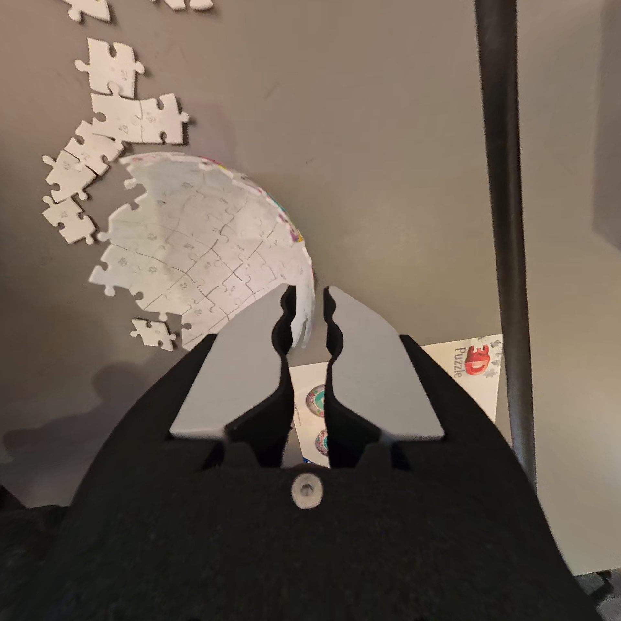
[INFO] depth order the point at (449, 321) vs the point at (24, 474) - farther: the point at (24, 474)
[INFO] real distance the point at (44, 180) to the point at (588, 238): 42.2 centimeters
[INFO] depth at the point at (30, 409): 26.9 centimeters
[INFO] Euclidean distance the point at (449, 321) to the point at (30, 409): 42.6 centimeters
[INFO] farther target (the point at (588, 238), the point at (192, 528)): the point at (588, 238)
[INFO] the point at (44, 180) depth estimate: 19.3 centimeters
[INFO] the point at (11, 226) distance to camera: 20.5 centimeters
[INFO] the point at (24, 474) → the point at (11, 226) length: 29.1 centimeters
